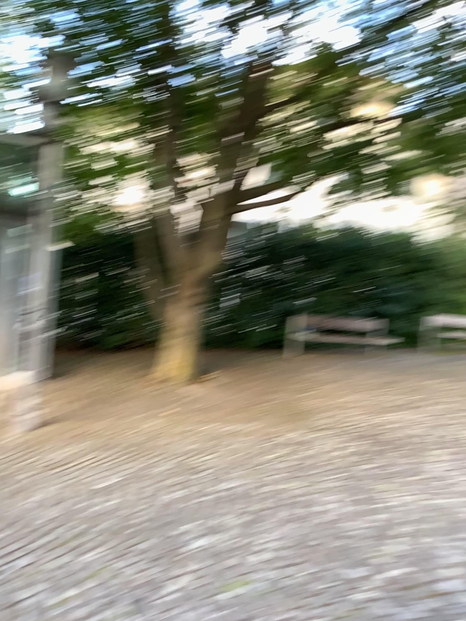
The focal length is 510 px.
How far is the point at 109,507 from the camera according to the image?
9.89 feet

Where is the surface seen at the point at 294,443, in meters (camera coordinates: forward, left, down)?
(4.34, -0.52, 1.18)

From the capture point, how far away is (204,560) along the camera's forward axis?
2.42m

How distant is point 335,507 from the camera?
3031 millimetres

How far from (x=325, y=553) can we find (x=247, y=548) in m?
0.38

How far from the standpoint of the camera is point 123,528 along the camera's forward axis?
273 centimetres

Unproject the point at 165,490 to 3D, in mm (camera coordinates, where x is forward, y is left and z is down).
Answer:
(3285, 428, 1189)

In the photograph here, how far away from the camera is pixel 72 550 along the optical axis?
2494 mm

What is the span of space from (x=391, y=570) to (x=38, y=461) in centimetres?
264

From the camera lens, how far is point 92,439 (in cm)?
438

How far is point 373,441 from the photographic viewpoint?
4.37 meters

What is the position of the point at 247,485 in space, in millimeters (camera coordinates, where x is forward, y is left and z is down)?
(3387, -102, 1194)

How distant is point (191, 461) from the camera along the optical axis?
388 cm

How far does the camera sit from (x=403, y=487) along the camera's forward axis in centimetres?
334
